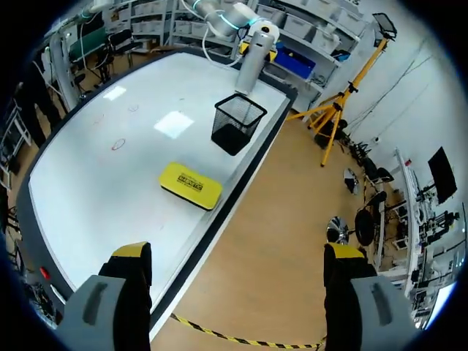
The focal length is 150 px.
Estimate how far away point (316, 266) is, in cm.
104.7
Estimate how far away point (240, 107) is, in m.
0.308
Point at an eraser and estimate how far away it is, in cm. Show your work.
Position in the image: (190, 185)
Edge pixels: (183, 199), (197, 172)
Span in pixels = √((197 − 183)² + (199 − 172)²) = 30 px
Actual span ≈ 5.3 cm
Distance from the camera = focal length × actual span ÷ span in pixels = 150 × 5.3 ÷ 30 = 26.5 cm
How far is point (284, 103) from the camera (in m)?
0.496
